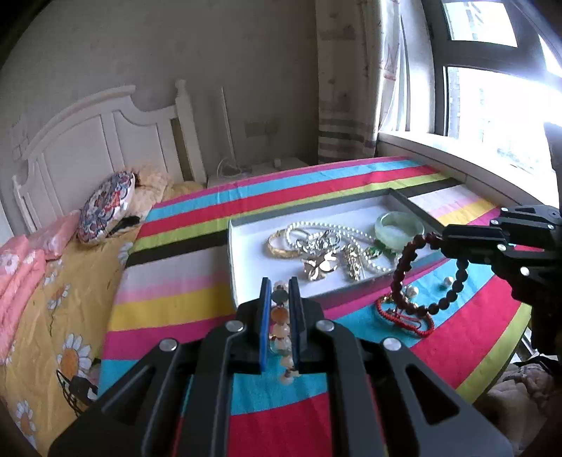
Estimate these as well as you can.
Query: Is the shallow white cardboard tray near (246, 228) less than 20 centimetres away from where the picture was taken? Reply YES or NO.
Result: NO
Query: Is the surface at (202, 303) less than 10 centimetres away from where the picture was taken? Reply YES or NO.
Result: NO
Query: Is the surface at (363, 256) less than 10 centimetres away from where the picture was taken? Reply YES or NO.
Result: NO
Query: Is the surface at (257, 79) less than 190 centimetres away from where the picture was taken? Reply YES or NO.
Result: YES
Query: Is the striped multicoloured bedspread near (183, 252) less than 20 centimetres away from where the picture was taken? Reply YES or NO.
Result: NO
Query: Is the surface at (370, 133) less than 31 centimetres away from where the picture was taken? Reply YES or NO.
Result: NO
